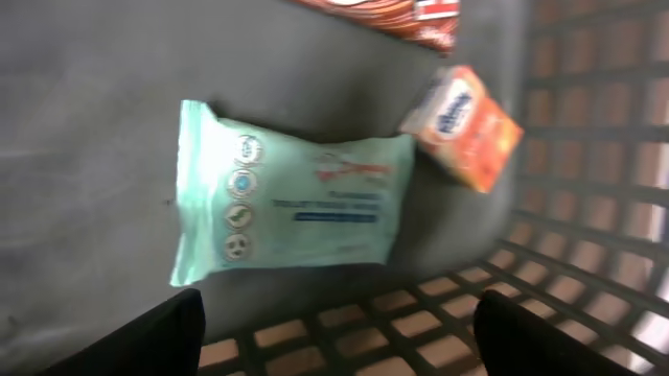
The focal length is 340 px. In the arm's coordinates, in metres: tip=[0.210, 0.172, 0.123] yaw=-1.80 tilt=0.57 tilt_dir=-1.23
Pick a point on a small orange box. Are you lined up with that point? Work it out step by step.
Small orange box: at (463, 130)
Where the gripper would land: (251, 230)
Gap right in the picture ≈ 0.125 m
Gap up in the picture ≈ 0.052 m
Picture right, in the arm's axes = (cos(yaw), sin(yaw)) = (cos(-1.80), sin(-1.80)) = (-0.227, -0.974)
Picture up, in the arm's axes = (-sin(yaw), cos(yaw)) = (0.974, -0.227)
Move = gap right × picture right + gap up × picture up = 0.125 × (-0.227, -0.974) + 0.052 × (0.974, -0.227) = (0.022, -0.134) m
New position = tip + move = (0.210, 0.172) + (0.022, -0.134) = (0.232, 0.038) m
Length of the move = √(0.022² + (-0.134)²) = 0.136 m
Lined up (within 0.02 m)? 0.136 ≥ 0.02, so no
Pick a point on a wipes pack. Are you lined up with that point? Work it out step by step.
Wipes pack: at (289, 202)
Where the gripper would land: (251, 230)
Gap right in the picture ≈ 0.020 m
Gap up in the picture ≈ 0.013 m
Picture right, in the arm's axes = (cos(yaw), sin(yaw)) = (cos(-1.80), sin(-1.80)) = (-0.227, -0.974)
Picture up, in the arm's axes = (-sin(yaw), cos(yaw)) = (0.974, -0.227)
Move = gap right × picture right + gap up × picture up = 0.020 × (-0.227, -0.974) + 0.013 × (0.974, -0.227) = (0.008, -0.022) m
New position = tip + move = (0.210, 0.172) + (0.008, -0.022) = (0.218, 0.150) m
Length of the move = √(0.008² + (-0.022)²) = 0.023 m
Lined up (within 0.02 m)? 0.023 ≥ 0.02, so no
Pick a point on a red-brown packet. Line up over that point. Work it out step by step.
Red-brown packet: at (419, 20)
Where the gripper would land: (251, 230)
Gap right in the picture ≈ 0.097 m
Gap up in the picture ≈ 0.113 m
Picture right, in the arm's axes = (cos(yaw), sin(yaw)) = (cos(-1.80), sin(-1.80)) = (-0.227, -0.974)
Picture up, in the arm's axes = (-sin(yaw), cos(yaw)) = (0.974, -0.227)
Move = gap right × picture right + gap up × picture up = 0.097 × (-0.227, -0.974) + 0.113 × (0.974, -0.227) = (0.088, -0.120) m
New position = tip + move = (0.210, 0.172) + (0.088, -0.120) = (0.298, 0.052) m
Length of the move = √(0.088² + (-0.120)²) = 0.149 m
Lined up already (within 0.02 m)? 0.149 ≥ 0.02, so no
